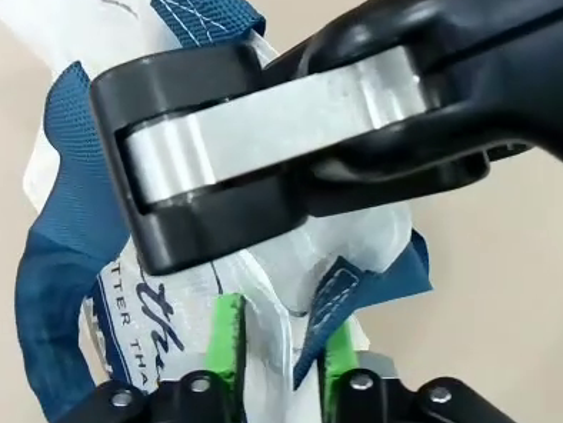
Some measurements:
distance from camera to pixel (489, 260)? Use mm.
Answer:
440 mm
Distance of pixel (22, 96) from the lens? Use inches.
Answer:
15.1 in
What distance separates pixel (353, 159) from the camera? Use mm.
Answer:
66 mm
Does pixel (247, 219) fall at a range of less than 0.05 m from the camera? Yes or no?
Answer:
no
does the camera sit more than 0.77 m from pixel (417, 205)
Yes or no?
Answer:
no
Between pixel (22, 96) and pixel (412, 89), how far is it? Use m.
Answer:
0.406 m
